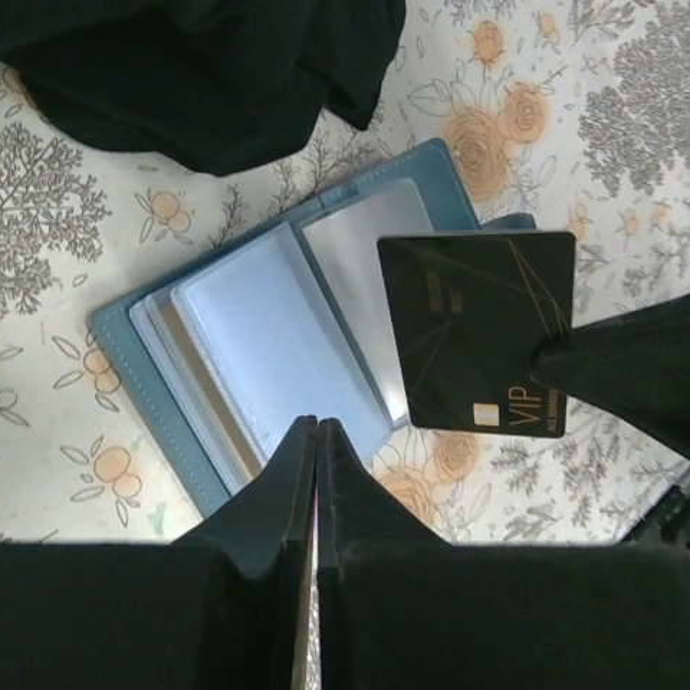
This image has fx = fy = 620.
Q1. Hey, how wide's the black card, in centimeters? Round it. Don't use digits.
A1. Five centimetres.

Q2. Let me know the depth of the black card. I need it in centimeters. Round it. Don't use digits.
A2. Eighteen centimetres.

